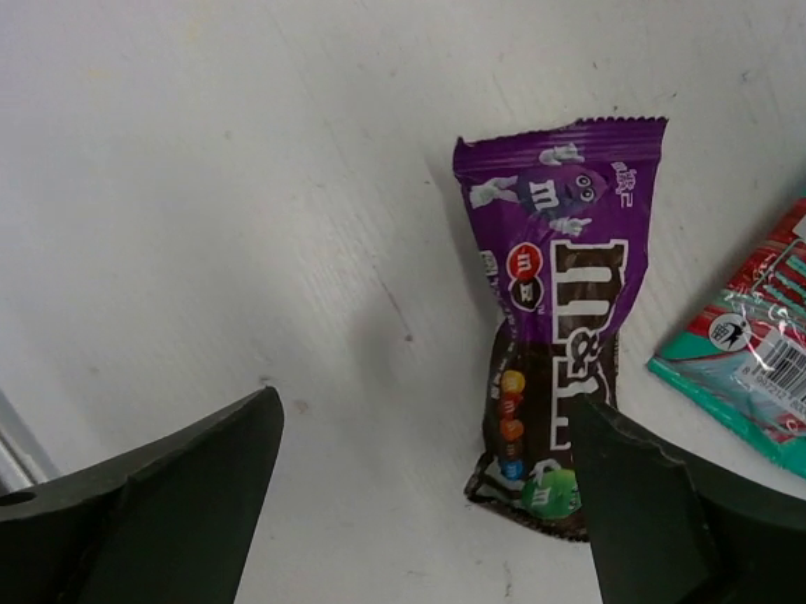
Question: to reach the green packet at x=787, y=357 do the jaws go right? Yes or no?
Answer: yes

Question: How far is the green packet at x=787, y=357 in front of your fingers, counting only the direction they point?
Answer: 2.0 centimetres

